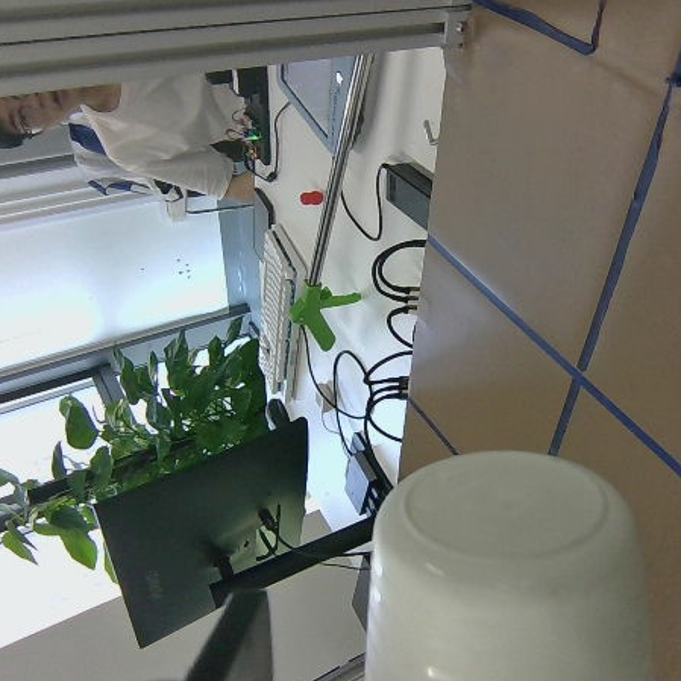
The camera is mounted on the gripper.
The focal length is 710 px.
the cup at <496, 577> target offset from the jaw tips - Right 0 inches, then up 1 inch, then back 1 inch
